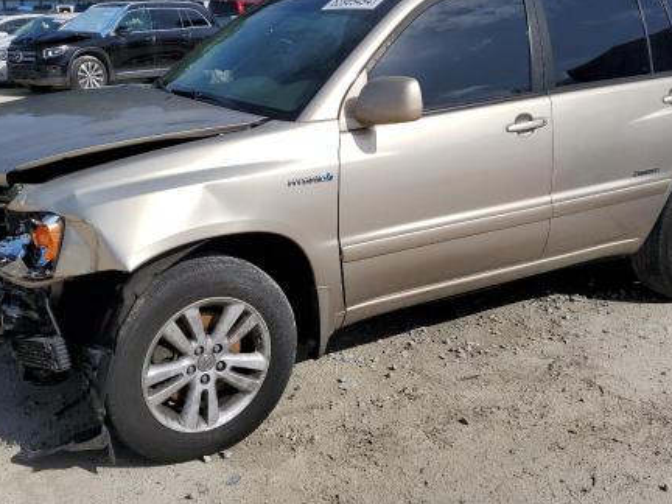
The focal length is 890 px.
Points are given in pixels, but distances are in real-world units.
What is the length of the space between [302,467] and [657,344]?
212 cm

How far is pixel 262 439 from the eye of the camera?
3.77 m

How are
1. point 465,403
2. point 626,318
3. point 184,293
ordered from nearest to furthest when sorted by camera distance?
point 184,293 → point 465,403 → point 626,318

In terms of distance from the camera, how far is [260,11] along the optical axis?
476cm

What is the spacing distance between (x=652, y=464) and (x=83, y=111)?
9.49ft

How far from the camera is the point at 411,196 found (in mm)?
3874

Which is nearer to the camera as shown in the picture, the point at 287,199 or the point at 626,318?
the point at 287,199

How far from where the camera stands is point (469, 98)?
4057 mm

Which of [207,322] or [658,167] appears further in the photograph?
[658,167]

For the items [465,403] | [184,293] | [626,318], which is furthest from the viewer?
[626,318]

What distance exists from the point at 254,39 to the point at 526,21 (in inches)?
53.4

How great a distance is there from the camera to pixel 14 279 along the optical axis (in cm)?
325

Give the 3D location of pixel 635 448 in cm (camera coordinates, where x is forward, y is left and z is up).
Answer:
(362, -122, -80)

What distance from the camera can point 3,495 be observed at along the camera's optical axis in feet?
11.1

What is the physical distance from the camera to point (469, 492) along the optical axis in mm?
3357

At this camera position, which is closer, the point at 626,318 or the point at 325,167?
the point at 325,167

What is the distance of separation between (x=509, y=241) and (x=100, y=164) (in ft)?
6.43

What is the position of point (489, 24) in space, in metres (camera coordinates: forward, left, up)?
(4.16, -0.73, 1.08)

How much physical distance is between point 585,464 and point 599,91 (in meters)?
1.92

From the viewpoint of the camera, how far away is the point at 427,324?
4907 millimetres

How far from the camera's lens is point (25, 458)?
3.58m

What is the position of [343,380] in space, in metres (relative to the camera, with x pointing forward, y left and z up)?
(4.28, -0.03, -0.61)

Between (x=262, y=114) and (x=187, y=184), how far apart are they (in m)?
0.63
